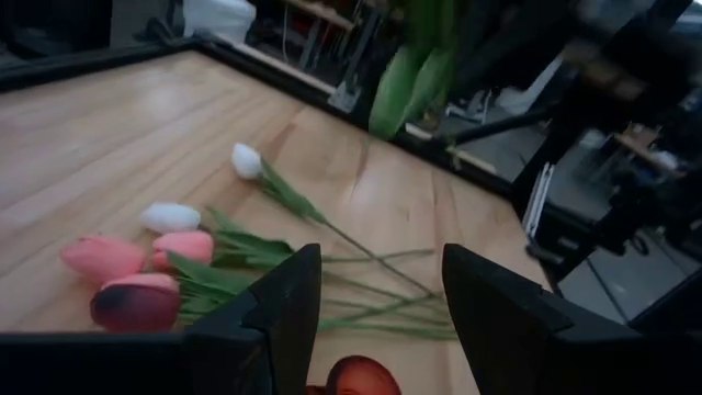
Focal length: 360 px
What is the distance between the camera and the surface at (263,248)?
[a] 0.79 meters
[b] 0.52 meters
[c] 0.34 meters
c
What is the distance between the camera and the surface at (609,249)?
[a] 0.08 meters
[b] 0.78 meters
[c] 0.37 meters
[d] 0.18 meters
b
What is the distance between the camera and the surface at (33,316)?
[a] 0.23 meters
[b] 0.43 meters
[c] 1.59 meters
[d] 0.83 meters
a
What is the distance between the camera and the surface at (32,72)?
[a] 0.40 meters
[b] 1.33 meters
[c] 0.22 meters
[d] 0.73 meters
a
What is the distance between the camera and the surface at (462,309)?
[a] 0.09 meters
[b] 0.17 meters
a
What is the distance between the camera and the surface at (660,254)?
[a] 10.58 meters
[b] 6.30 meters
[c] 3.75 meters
c
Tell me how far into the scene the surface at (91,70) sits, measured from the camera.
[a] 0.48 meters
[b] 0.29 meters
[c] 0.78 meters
a
